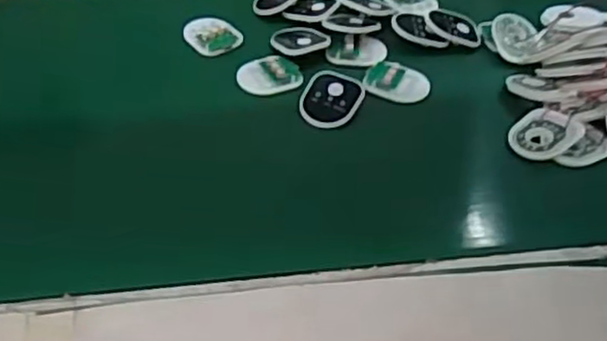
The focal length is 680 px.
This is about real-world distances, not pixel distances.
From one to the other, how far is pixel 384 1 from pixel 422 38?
0.069 m

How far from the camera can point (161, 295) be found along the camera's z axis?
44.5 cm

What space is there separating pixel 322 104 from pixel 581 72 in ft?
0.779

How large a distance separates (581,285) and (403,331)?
134mm

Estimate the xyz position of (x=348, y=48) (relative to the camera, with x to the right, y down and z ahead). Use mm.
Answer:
(42, -117, 658)

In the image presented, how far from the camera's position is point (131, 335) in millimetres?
421

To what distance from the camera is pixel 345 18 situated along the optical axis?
0.689 m

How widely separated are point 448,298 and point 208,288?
161 millimetres

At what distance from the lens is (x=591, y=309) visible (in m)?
0.471

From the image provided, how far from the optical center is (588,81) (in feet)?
2.044

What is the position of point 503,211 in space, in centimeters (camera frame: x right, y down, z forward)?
(17.0, 3.5, 59.8)

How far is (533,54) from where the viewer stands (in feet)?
2.168

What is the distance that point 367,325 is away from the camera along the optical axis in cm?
44.2

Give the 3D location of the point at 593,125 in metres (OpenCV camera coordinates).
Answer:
(0.242, -0.038, 0.593)

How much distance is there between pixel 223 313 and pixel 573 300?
0.235 metres

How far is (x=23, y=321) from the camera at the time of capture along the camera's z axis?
1.366 feet

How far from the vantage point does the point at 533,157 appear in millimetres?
577

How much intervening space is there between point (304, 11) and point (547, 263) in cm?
35.4
